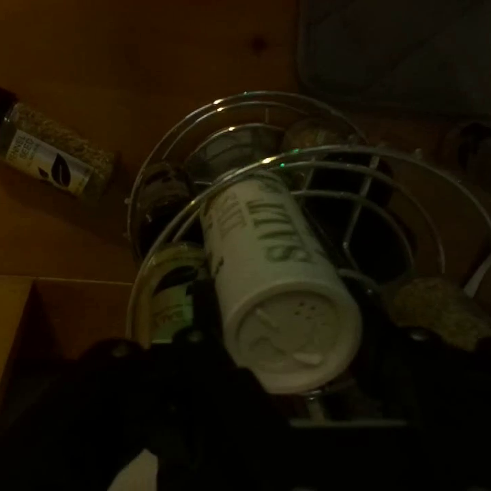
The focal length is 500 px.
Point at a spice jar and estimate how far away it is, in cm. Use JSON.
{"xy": [18, 137], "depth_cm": 31.2}
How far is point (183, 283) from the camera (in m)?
0.202
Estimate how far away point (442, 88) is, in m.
0.350
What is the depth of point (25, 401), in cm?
41.4
